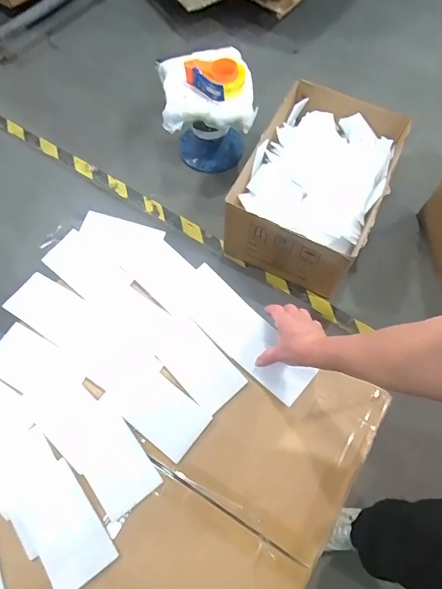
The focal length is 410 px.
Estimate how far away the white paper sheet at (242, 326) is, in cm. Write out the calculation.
Opposite edges: (187, 281), (302, 391)
Real span ≈ 24.7 cm
Apparent span = sqrt((302 - 187)^2 + (391 - 281)^2) = 159 px
Depth = focal length * real span / apparent span = 410 * 24.7 / 159 = 63.7 cm
